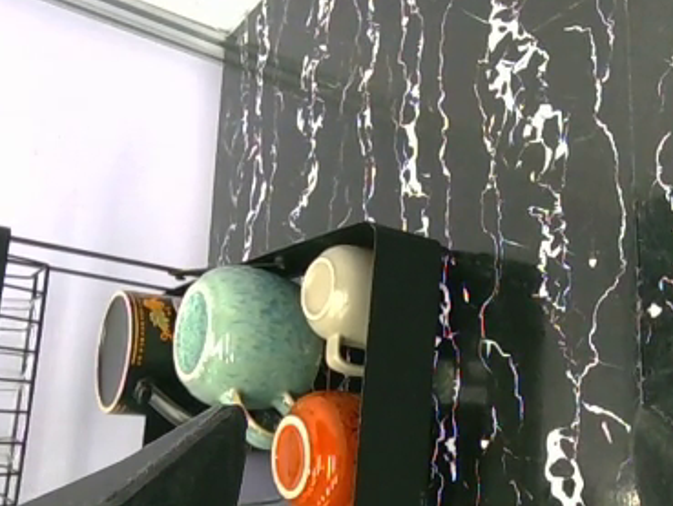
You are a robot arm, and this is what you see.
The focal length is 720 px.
* **lateral correction for the teal mug located at column 247, row 338:** Left by 13 cm.
* **tool tip to the teal mug located at column 247, row 338 along axis:** 23 cm.
